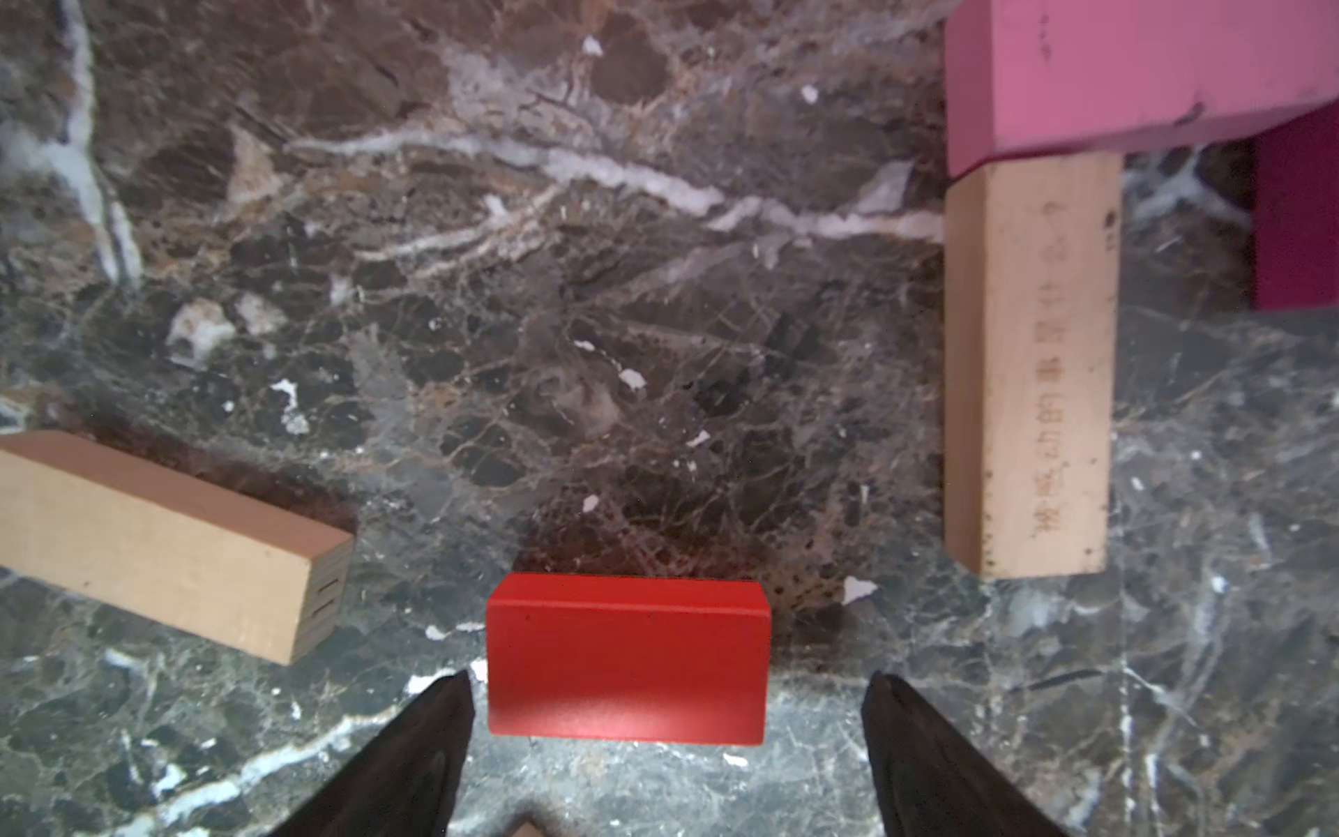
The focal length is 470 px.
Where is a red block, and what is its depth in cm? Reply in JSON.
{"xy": [626, 660], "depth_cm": 9.5}
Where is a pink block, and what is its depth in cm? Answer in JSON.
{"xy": [1132, 71], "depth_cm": 8.3}
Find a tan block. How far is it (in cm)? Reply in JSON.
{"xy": [1030, 363], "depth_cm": 9.1}
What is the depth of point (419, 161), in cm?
10.2
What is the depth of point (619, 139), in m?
0.100
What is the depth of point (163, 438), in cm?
11.2
